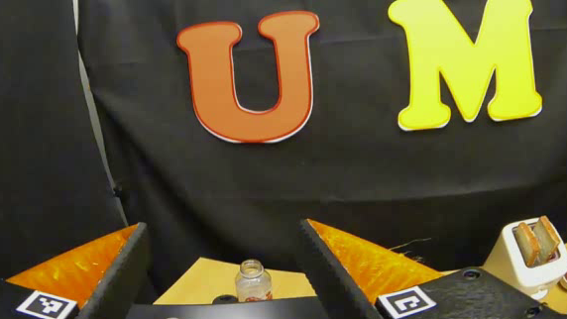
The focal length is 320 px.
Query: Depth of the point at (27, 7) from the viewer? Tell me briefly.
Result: Maybe 47.1cm.
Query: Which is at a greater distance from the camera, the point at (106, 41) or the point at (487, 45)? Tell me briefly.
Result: The point at (106, 41) is the more distant one.
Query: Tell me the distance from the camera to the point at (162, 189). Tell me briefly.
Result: I'd estimate 76.8cm.
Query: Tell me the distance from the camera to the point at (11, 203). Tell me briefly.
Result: I'd say 54.6cm.
